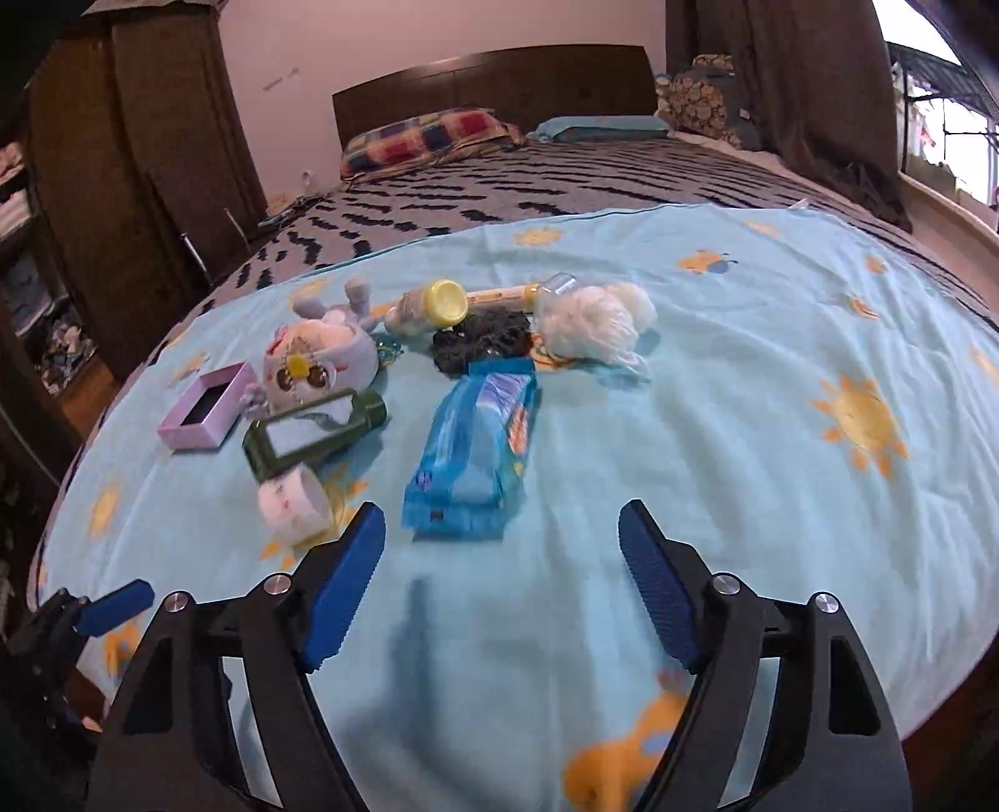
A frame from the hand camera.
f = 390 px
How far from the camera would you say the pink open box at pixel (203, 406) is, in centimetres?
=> 26.4 cm
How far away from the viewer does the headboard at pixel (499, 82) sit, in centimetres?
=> 122.3 cm
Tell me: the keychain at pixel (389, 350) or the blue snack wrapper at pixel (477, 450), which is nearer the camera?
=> the blue snack wrapper
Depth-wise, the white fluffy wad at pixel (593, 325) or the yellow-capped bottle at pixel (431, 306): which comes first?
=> the white fluffy wad
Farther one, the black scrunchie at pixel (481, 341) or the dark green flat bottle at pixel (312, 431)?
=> the black scrunchie
